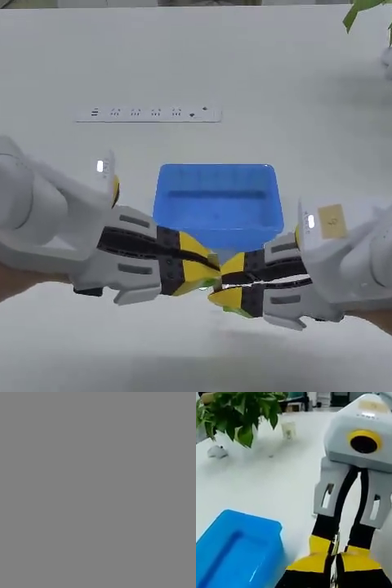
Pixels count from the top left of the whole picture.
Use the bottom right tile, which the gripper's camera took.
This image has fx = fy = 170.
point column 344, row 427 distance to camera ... 11.9 centimeters
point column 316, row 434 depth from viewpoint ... 83.0 centimeters
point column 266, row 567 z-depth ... 21.8 centimeters
